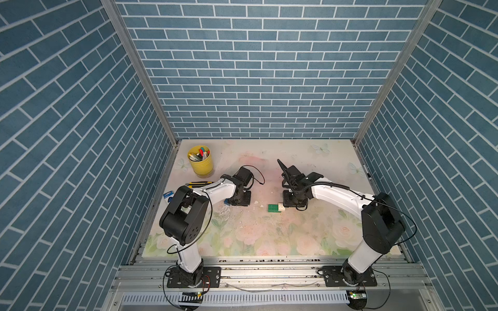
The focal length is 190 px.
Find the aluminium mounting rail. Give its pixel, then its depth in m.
(247, 283), 0.745 m
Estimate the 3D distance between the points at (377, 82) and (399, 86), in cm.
9.8
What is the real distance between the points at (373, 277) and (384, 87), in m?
0.87
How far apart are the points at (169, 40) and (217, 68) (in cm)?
22.0
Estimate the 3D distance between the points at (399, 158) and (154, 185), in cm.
124.7
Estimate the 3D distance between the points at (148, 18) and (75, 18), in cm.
24.3
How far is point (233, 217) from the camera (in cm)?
91.5
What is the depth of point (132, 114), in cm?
85.8
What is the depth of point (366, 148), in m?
1.18
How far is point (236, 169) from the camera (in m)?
1.09
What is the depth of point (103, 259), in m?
0.69
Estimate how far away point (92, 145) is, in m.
0.65
